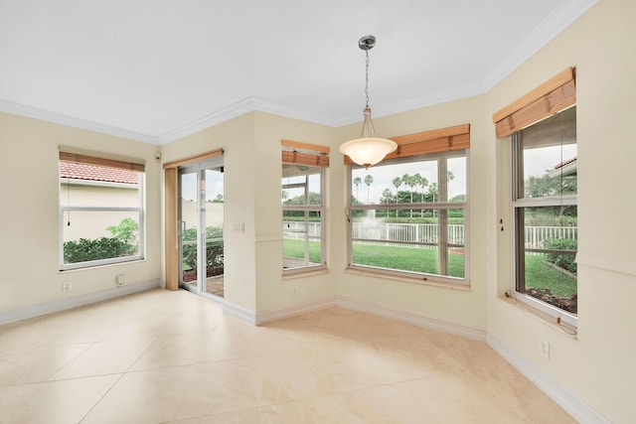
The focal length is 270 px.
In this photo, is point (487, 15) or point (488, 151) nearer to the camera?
point (487, 15)

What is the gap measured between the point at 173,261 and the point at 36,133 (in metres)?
2.40

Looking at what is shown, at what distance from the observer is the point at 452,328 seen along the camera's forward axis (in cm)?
291

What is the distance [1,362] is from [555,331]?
14.4 feet

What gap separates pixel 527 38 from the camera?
2.04 m

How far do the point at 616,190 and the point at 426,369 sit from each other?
5.79 ft

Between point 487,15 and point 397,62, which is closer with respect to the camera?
point 487,15

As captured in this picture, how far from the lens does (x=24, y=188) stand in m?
3.31

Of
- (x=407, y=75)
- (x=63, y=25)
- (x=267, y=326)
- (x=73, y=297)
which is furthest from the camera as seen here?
(x=73, y=297)

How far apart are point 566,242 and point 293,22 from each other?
8.15 ft

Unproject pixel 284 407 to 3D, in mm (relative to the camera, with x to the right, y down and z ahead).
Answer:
(-222, 1306, 1822)

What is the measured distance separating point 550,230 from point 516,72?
134 cm

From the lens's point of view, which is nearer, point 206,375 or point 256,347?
point 206,375

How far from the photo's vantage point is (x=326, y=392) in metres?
1.97

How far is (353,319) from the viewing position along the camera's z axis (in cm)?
331

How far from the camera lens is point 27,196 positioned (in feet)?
10.9

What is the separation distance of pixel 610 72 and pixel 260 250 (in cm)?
311

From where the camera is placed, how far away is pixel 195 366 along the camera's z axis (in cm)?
229

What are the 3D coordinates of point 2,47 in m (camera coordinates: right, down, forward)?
(-2.40, -1.26, 2.08)

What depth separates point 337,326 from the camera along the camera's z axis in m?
3.12

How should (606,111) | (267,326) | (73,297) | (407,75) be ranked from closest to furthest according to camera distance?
(606,111), (407,75), (267,326), (73,297)

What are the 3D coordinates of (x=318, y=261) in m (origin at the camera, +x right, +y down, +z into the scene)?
(0.01, 0.69, 3.79)

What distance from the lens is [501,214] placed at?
2.55 metres
